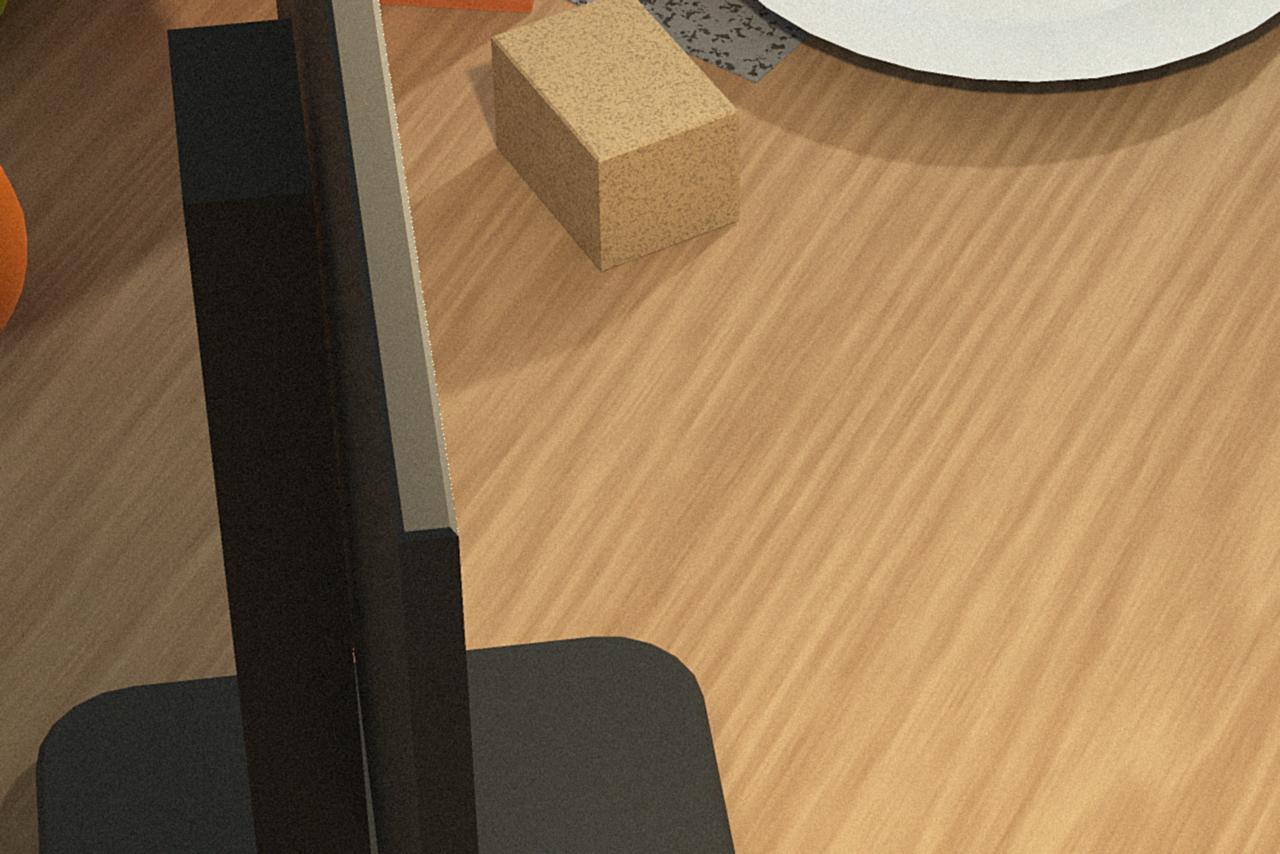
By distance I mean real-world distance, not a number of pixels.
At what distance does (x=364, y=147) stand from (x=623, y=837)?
1.536ft

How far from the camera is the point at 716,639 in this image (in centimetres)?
113.5

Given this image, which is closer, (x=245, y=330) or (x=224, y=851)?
(x=245, y=330)

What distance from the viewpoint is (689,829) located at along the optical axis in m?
1.074

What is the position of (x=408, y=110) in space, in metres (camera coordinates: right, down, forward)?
(-0.069, -0.094, 1.298)

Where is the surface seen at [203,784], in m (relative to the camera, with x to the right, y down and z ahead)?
(-0.109, 0.089, 1.087)

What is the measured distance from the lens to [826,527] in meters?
1.165

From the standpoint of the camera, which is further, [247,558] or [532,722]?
[532,722]

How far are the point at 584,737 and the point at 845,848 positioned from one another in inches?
2.83

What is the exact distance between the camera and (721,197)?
49.13 inches

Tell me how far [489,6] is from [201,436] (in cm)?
20.3

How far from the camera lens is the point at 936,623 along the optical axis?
113.8 centimetres

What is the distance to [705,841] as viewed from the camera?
3.513 ft

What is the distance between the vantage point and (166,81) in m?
1.310

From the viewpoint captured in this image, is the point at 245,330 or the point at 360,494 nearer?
the point at 360,494

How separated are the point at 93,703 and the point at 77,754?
0.058 feet

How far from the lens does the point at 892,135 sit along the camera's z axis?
4.218 ft
